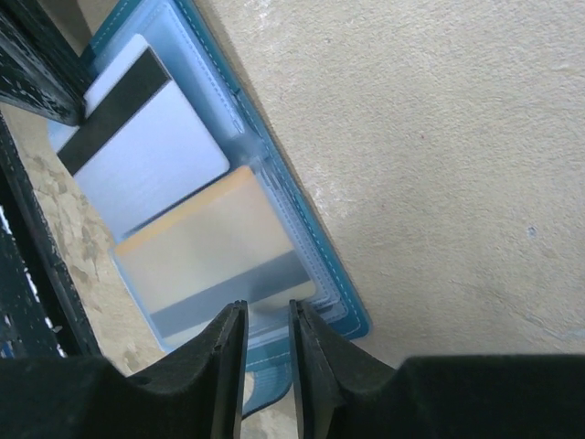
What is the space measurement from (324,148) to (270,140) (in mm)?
20

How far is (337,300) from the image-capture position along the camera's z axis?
145 millimetres

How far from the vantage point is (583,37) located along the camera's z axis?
0.104 meters

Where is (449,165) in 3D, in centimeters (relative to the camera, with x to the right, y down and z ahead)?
(4.8, -1.6, 12.4)

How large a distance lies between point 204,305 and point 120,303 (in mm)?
69

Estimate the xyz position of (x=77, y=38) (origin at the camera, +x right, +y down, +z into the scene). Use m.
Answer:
(-0.098, -0.082, 0.175)

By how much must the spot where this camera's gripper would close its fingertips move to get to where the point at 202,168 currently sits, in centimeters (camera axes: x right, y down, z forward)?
(-2.4, -5.6, 0.0)

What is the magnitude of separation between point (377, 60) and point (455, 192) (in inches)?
1.88

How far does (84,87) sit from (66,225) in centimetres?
9.5

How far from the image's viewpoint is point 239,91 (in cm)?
14.3

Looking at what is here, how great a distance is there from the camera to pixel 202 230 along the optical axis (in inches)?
6.23

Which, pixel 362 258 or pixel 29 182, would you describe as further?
pixel 29 182

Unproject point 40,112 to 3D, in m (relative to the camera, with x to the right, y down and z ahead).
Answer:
(-0.098, -0.042, 0.149)

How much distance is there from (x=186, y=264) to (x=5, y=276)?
0.539 ft

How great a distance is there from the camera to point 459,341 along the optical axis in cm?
13.6

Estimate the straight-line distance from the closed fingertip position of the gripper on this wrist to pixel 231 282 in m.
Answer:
0.024

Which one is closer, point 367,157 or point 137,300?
point 367,157

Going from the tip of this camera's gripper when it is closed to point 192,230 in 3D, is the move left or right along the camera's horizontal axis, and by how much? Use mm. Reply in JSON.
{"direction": "left", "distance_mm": 32}

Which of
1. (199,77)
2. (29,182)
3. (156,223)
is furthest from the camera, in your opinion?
(29,182)

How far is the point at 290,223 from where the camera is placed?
0.468 ft

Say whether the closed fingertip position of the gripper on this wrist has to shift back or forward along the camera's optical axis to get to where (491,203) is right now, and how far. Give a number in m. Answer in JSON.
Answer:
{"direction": "back", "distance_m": 0.023}

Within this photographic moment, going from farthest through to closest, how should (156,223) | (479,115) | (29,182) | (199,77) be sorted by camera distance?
(29,182)
(156,223)
(199,77)
(479,115)

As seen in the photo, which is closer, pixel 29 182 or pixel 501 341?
pixel 501 341

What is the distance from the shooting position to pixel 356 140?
5.30 inches

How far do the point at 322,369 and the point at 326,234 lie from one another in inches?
2.88

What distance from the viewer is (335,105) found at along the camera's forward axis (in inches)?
5.29

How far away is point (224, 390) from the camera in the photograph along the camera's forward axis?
0.071 meters
